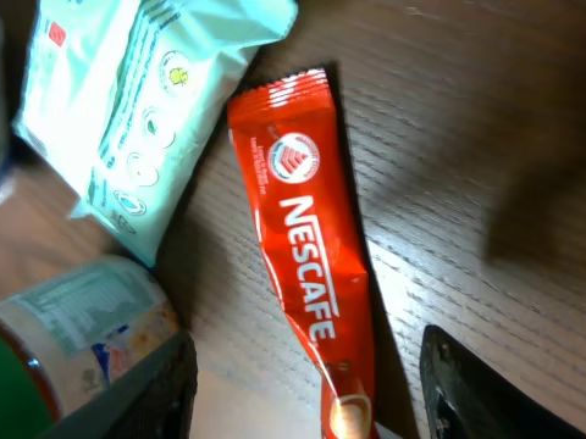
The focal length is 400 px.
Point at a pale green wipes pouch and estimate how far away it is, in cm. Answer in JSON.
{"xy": [147, 110], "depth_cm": 11.3}
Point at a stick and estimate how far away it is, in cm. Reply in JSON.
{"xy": [305, 255], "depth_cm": 11.9}
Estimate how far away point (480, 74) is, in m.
0.096
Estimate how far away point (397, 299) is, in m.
0.126
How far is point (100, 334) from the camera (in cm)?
15.1
